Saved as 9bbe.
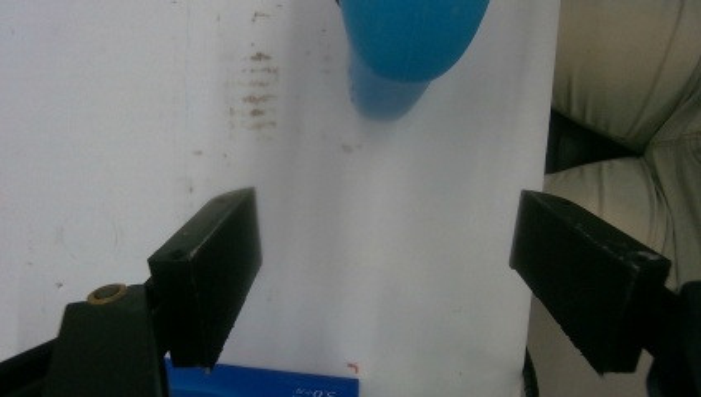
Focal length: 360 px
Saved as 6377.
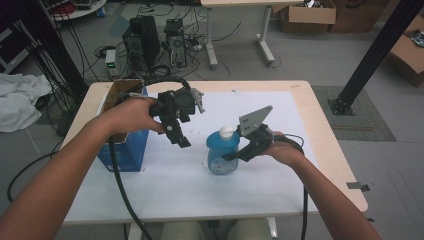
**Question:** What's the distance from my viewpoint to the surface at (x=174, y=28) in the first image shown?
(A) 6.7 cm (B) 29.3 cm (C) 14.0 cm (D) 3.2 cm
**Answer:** B

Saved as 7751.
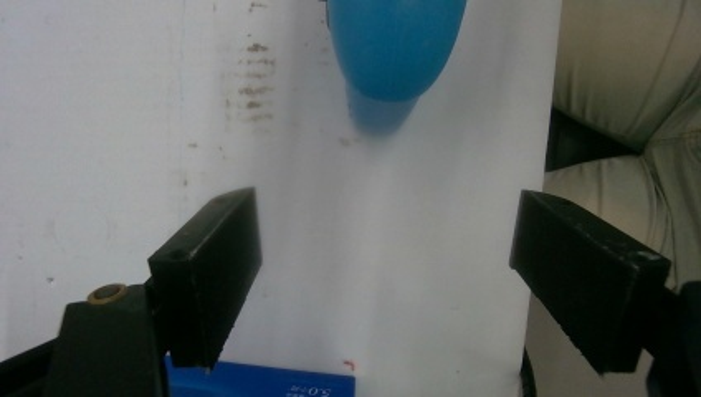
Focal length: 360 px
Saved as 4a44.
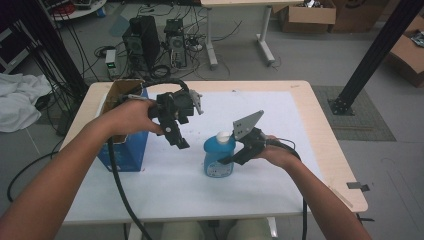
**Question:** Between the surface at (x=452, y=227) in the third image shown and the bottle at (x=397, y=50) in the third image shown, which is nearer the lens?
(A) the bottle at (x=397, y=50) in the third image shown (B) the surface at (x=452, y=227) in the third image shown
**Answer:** A

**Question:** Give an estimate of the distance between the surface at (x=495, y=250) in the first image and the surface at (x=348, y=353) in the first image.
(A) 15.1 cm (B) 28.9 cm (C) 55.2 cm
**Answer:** A

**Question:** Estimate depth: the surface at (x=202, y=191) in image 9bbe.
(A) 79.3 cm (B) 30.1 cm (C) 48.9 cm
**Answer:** B

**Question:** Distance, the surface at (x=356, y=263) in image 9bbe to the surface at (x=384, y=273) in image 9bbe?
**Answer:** 2.5 cm

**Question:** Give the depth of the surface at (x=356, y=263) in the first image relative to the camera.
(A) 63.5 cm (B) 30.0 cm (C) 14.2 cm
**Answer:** B

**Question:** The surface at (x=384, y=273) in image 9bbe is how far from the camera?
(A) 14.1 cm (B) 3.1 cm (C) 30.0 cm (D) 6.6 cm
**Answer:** C

